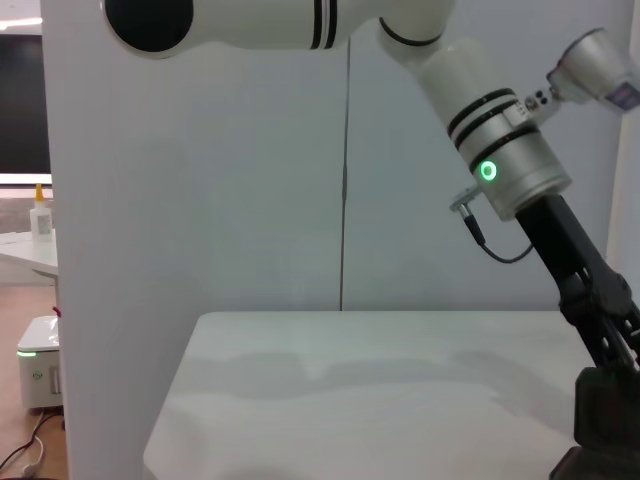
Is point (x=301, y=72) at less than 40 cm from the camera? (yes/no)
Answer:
No.
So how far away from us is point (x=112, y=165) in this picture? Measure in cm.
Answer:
Close to 80.9 cm.
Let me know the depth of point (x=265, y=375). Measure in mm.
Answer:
About 647 mm.
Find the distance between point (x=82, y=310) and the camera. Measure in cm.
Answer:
It's roughly 84.0 cm from the lens.
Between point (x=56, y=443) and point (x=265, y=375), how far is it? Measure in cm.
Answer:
Looks like 136.3 cm.
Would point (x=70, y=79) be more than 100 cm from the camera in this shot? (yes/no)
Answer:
No.
